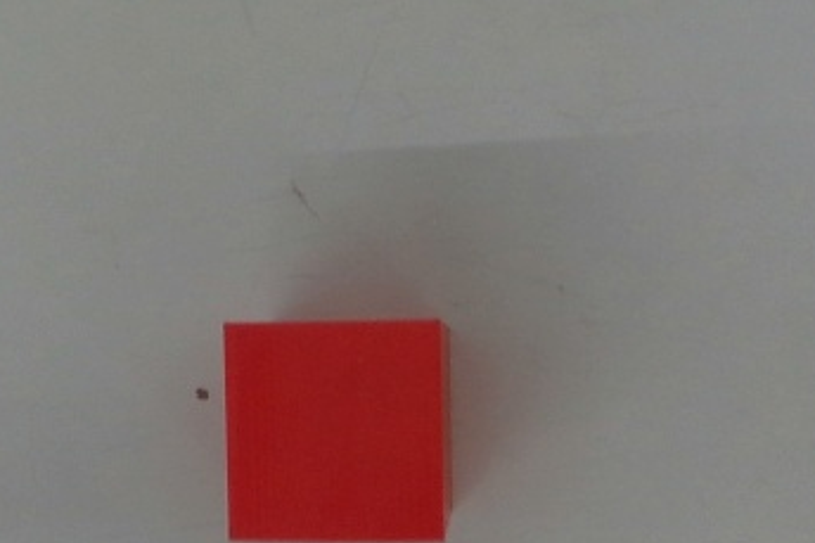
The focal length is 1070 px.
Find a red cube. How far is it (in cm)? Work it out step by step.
Position in the image: (337, 435)
Opposite edges: (226, 430), (448, 430)
Apparent size = 448 − 226 = 222 px
True size ≈ 5.1 cm
Distance = focal length × true size ÷ apparent size = 1070 × 5.1 ÷ 222 = 24.6 cm
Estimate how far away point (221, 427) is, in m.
0.30
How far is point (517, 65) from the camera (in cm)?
28.2
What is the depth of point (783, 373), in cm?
28.0
